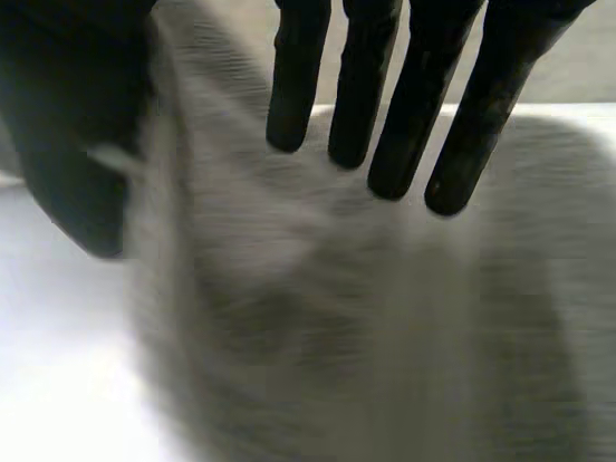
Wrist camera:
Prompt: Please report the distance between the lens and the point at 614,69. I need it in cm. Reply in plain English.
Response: The range from the camera to the point at 614,69 is 55.5 cm.

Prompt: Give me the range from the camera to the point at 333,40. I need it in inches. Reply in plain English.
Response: The range from the camera to the point at 333,40 is 25.5 in.

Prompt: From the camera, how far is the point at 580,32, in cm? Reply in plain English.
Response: Looking through the camera, the point at 580,32 is about 55.2 cm away.

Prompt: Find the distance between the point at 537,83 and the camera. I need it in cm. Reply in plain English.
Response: In camera coordinates, the point at 537,83 has a depth of 58.9 cm.

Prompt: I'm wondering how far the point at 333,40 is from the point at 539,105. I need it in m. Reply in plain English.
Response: The vector from the point at 539,105 to the point at 333,40 has a length of 0.299 m.

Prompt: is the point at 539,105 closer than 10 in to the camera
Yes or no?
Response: No.

